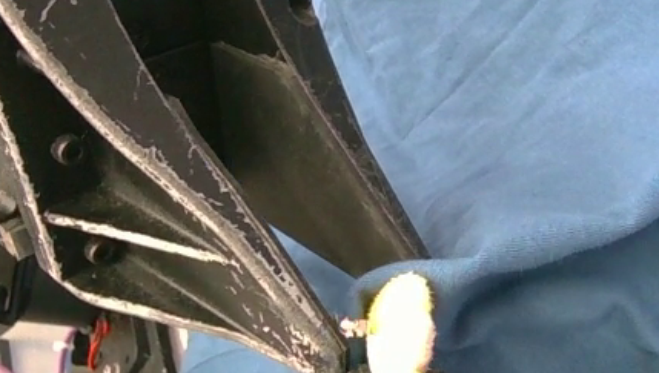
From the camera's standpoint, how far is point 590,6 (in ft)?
0.754

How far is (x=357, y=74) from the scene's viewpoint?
0.331 m

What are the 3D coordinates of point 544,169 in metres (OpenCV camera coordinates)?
(0.072, -0.006, 0.217)

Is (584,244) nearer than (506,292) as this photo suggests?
Yes

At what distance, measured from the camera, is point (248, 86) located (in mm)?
182

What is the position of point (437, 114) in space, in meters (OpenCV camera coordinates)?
(0.045, -0.030, 0.278)

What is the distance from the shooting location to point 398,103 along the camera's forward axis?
0.981 feet

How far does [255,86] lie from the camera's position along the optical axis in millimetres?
180

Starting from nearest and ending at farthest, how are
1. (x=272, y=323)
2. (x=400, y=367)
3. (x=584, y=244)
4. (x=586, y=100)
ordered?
(x=400, y=367) → (x=272, y=323) → (x=584, y=244) → (x=586, y=100)

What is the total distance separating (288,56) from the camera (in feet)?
0.550

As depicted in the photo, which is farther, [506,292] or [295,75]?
[506,292]

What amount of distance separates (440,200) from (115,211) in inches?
5.08

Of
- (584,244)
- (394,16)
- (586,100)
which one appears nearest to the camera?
(584,244)

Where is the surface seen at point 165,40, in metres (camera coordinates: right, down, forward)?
(-0.042, -0.037, 0.179)

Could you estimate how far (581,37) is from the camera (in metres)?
0.229

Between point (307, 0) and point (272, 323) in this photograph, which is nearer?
point (272, 323)

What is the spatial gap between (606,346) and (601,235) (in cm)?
3.8

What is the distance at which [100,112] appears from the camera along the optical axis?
137 mm

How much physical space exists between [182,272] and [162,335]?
327 mm

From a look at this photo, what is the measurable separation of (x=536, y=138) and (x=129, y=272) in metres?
0.140

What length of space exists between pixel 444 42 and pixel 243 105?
0.425ft

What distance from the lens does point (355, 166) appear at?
16.8 centimetres

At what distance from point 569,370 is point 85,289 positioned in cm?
13.7
